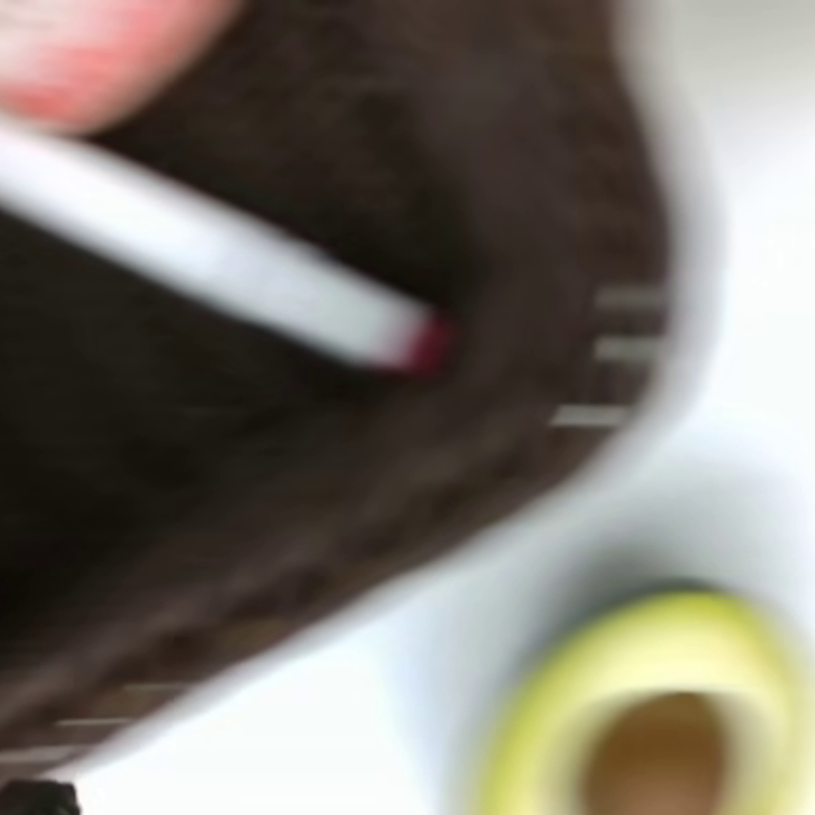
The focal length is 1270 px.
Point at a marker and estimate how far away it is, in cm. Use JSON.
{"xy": [128, 214], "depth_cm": 24.2}
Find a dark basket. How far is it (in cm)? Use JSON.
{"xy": [151, 487], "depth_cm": 25.5}
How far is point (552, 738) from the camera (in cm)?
23.8
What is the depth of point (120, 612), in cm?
19.8
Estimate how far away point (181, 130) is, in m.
0.241
